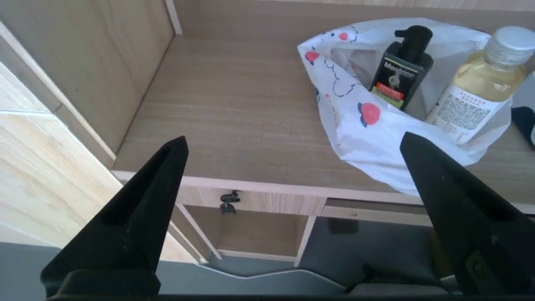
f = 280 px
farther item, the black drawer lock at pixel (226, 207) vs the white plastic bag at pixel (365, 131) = the black drawer lock
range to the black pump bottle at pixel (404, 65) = 37.1 centimetres
